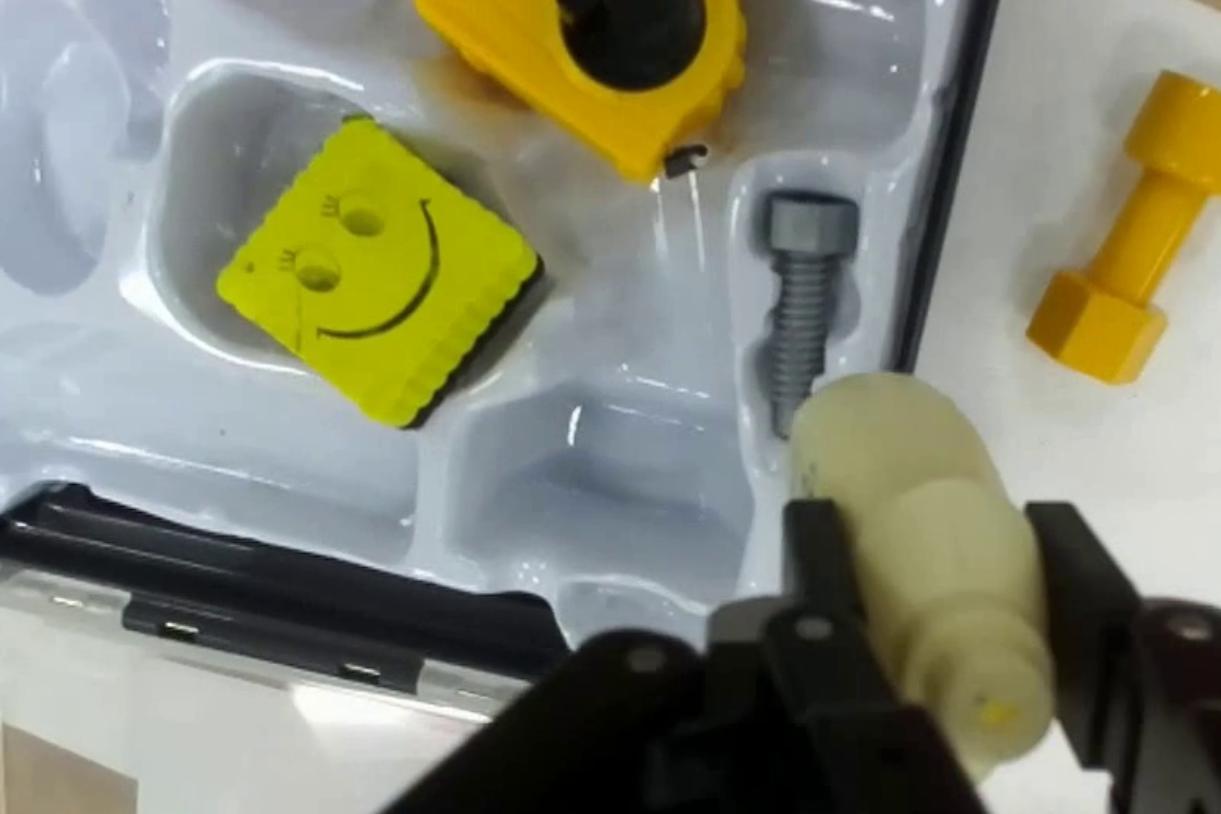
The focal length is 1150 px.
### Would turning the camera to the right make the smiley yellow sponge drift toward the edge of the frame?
yes

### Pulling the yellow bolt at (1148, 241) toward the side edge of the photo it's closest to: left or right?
right

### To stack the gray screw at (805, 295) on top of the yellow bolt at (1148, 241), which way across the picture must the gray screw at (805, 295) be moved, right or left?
right

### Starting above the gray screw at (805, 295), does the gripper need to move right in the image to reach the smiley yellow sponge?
no

